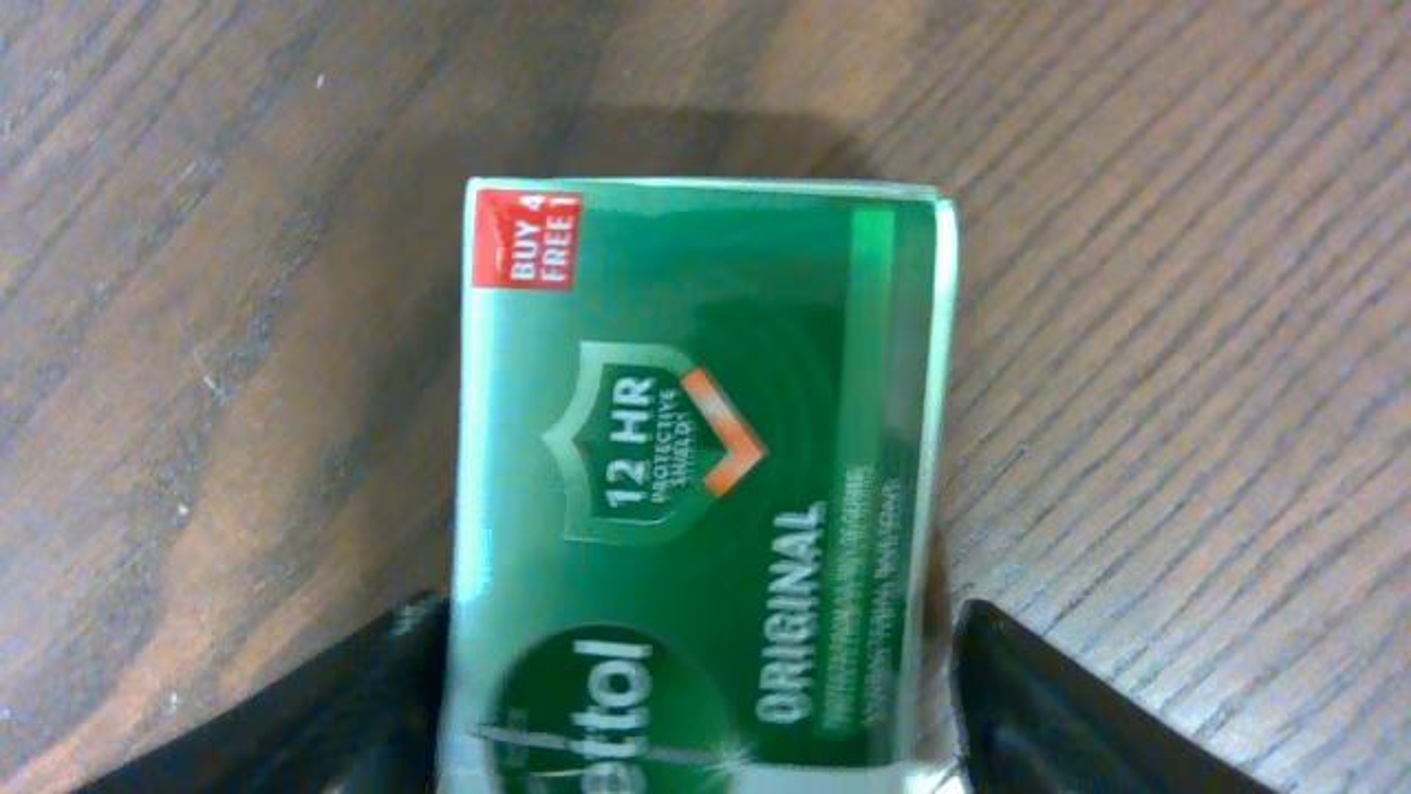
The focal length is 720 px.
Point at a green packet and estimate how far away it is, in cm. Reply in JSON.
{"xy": [708, 329], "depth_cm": 7.6}
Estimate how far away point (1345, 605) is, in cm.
9.8
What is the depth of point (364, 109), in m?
0.109
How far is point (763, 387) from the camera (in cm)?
7.5
